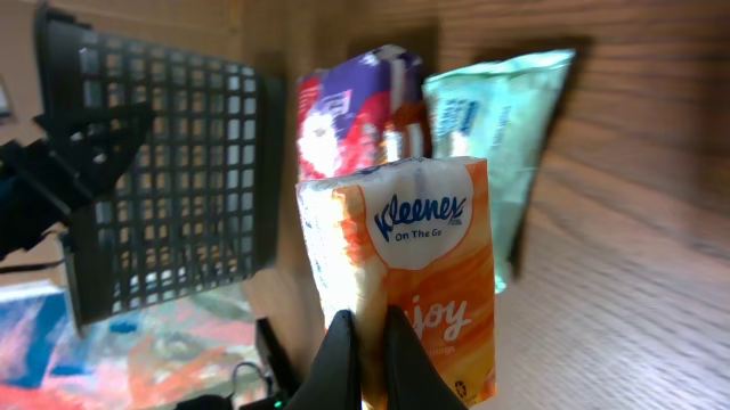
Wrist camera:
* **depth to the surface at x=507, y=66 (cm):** 17.8
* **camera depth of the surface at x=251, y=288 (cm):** 80.5
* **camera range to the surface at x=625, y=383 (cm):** 16.3
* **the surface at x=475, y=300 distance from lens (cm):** 10.3
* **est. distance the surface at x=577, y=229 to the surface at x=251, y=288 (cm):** 73.5
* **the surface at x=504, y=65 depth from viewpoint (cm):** 17.9
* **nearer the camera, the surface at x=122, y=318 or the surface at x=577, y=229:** surface at x=577, y=229
